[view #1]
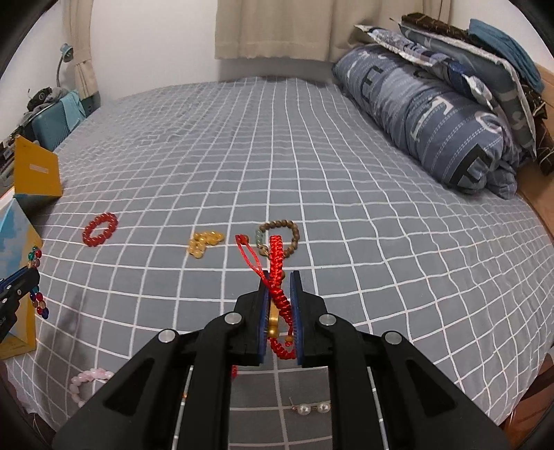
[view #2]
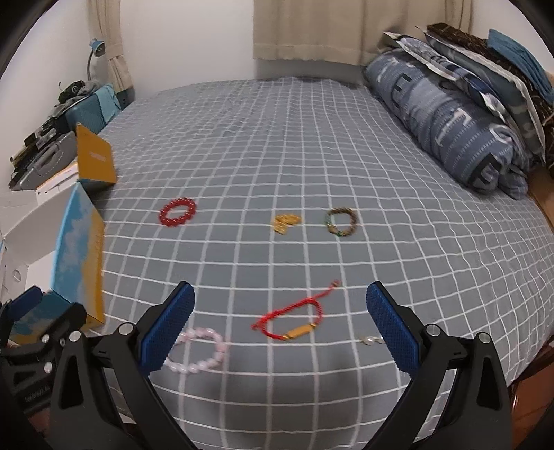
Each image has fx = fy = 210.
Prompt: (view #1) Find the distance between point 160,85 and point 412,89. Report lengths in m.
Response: 1.197

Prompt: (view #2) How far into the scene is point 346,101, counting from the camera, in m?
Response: 0.807

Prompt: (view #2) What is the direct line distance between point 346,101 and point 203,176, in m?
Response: 0.735

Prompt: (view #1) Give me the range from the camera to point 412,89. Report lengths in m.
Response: 0.418

